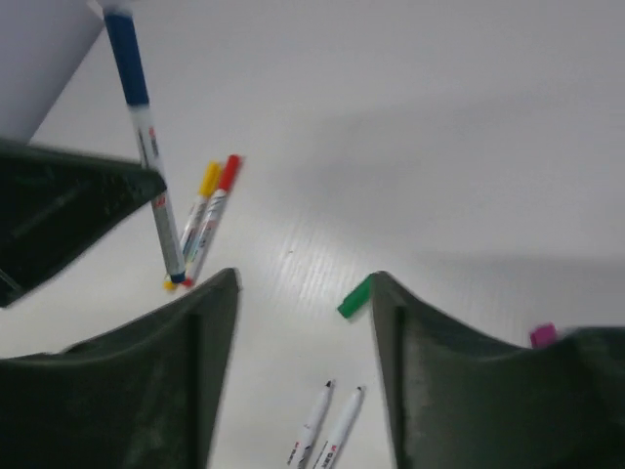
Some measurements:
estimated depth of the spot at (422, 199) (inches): 12
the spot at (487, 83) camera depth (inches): 13
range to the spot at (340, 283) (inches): 12
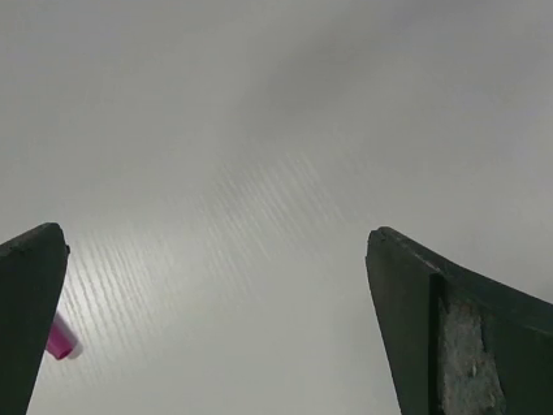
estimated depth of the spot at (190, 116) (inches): 12
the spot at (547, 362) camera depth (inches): 3
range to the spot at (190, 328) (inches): 11
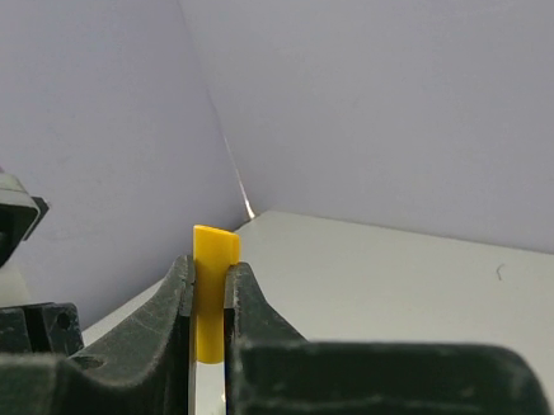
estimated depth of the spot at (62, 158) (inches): 30
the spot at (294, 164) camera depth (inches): 35
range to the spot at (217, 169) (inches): 39
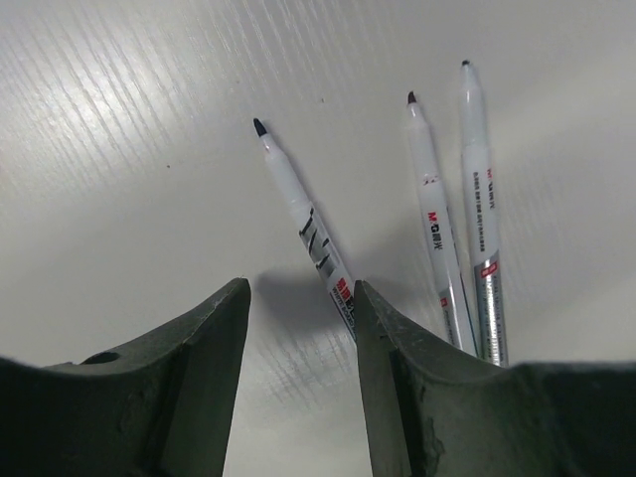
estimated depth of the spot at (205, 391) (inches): 3
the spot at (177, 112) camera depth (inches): 6
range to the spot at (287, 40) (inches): 5
